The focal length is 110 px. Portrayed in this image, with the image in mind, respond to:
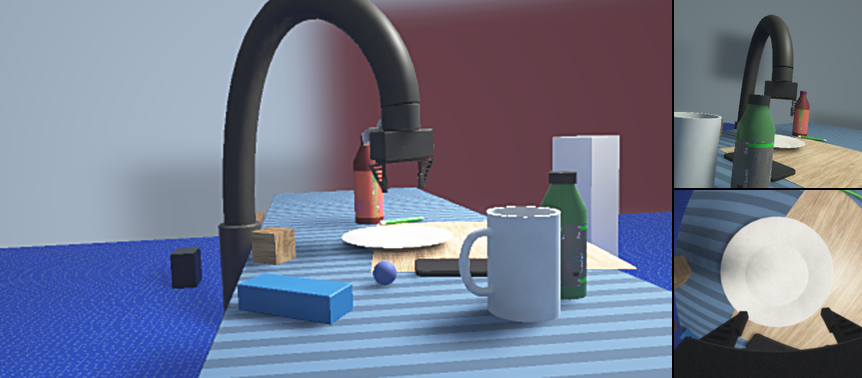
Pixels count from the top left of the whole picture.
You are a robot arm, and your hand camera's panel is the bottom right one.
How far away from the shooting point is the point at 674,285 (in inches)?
6.32

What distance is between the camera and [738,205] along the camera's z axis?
149 millimetres

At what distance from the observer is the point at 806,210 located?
0.140 meters

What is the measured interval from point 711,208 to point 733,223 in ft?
0.212

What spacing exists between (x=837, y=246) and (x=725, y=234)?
0.198m

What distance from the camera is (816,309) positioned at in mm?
175

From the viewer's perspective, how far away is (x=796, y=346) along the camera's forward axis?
9.15 inches

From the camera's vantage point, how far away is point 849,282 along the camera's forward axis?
0.554 feet

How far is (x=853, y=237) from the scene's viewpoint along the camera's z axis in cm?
14.0

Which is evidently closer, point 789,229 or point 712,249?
point 789,229

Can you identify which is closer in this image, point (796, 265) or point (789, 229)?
point (789, 229)

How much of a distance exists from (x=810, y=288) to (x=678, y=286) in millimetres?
278

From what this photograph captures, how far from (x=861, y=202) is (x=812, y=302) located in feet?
0.798

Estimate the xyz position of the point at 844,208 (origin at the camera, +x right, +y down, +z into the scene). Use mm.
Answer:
(137, -144, 125)

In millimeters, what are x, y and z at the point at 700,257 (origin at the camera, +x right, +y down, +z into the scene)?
(-139, -52, 185)

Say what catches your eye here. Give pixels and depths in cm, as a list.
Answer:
- block [676,272]: 15.4 cm
- phone [766,344]: 22.5 cm
- plate [777,271]: 17.4 cm

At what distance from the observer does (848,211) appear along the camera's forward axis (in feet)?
0.410
